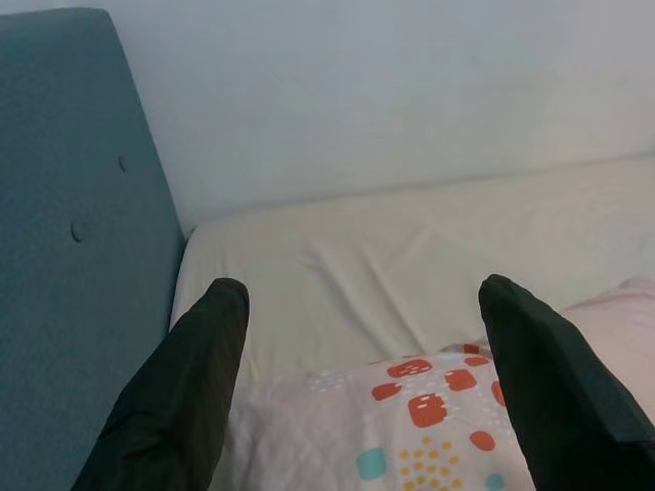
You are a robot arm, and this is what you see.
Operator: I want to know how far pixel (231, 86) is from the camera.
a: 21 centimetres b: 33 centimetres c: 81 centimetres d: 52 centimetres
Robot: c: 81 centimetres
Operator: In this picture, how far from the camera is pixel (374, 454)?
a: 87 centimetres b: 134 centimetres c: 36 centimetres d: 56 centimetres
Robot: c: 36 centimetres
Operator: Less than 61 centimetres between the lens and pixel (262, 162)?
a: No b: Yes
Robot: a: No
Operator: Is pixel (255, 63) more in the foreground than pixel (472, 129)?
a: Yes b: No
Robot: a: Yes
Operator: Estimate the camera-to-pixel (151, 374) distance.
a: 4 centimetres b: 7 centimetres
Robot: b: 7 centimetres
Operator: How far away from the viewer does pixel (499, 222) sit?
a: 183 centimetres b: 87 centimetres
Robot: b: 87 centimetres
